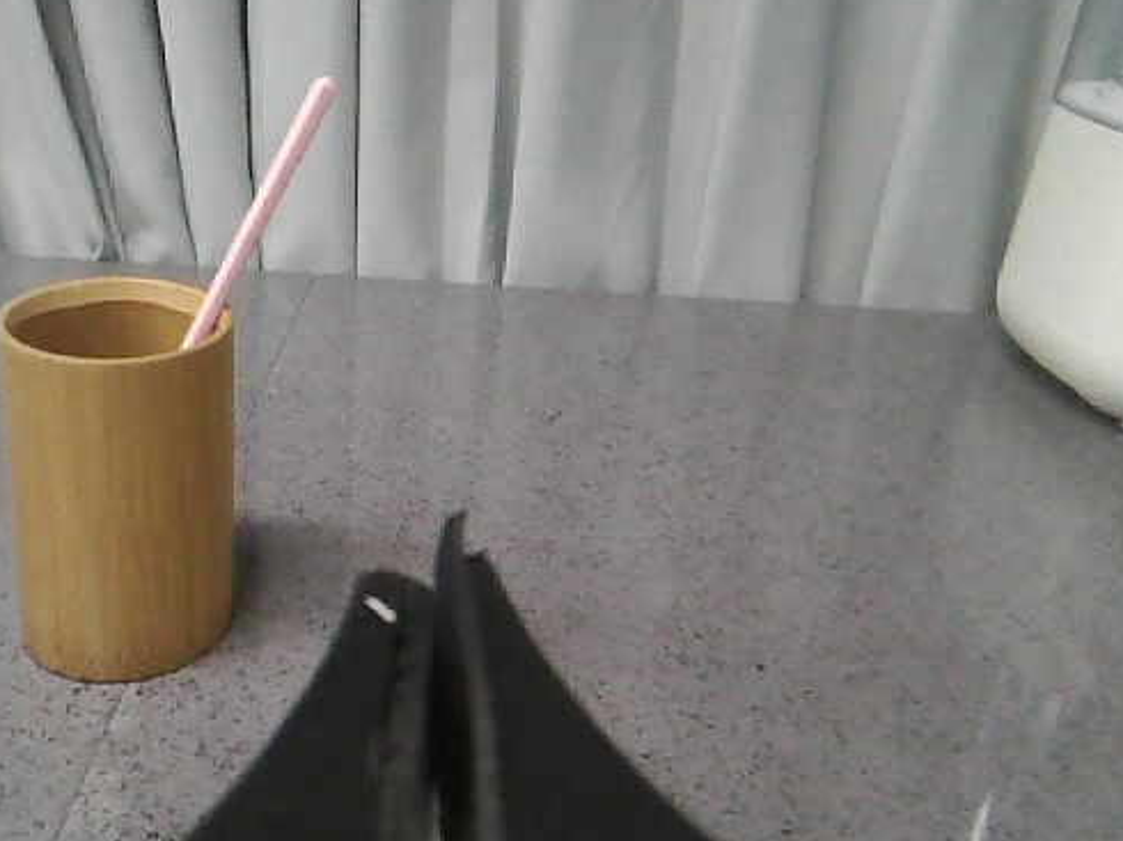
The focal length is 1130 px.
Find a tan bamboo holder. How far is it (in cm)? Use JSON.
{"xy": [118, 418], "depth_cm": 37.3}
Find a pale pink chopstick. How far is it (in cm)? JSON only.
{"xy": [315, 106], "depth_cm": 40.1}
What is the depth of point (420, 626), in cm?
9.9
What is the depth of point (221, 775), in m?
0.377
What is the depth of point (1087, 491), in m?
0.581
